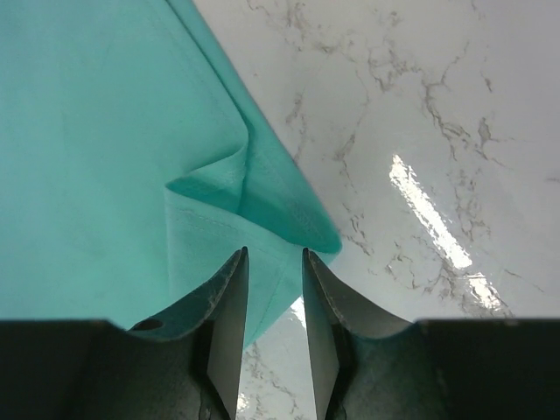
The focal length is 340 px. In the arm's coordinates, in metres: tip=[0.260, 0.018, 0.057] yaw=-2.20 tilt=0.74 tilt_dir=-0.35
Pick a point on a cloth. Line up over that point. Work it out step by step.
Cloth: pixel (144, 166)
Where the gripper would land: (292, 237)
Offset right in the picture ≈ -0.090 m
Offset up in the picture ≈ 0.039 m
Picture right, in the arm's axes = (cos(yaw), sin(yaw)) = (cos(-2.20), sin(-2.20)) = (-0.589, -0.808)
Picture up, in the arm's axes = (-sin(yaw), cos(yaw)) = (0.808, -0.589)
Move = offset right × picture right + offset up × picture up = -0.090 × (-0.589, -0.808) + 0.039 × (0.808, -0.589) = (0.085, 0.050) m
New position = tip + move = (0.260, 0.018) + (0.085, 0.050) = (0.345, 0.068) m
Distance to move = √(0.085² + 0.050²) = 0.099 m
Lined up before the move (within 0.02 m)? 0.099 ≥ 0.02, so no
